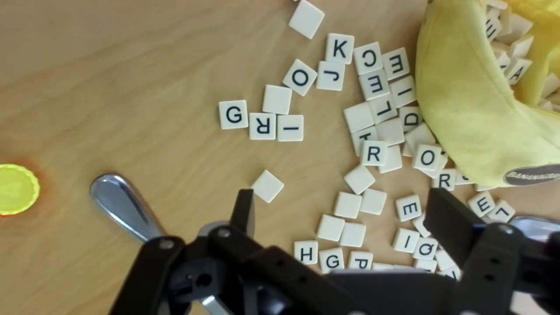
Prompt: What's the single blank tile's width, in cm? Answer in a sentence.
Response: I'd put it at 2.0 cm.

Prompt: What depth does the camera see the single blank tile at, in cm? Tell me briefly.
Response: Around 24.2 cm.

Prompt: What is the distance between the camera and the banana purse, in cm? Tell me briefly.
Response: 21.2 cm.

